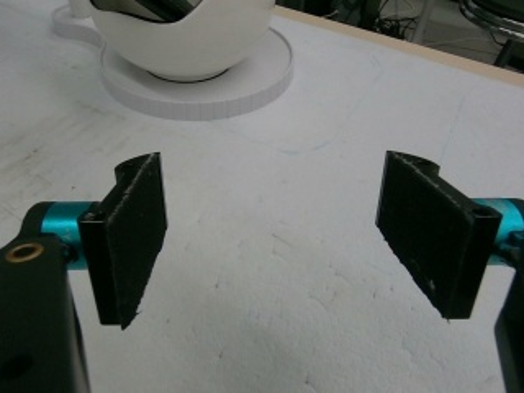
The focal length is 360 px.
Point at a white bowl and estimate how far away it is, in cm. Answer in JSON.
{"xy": [187, 49], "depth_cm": 23.2}
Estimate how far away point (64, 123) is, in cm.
25.8
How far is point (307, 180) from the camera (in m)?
0.225
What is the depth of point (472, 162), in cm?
24.1
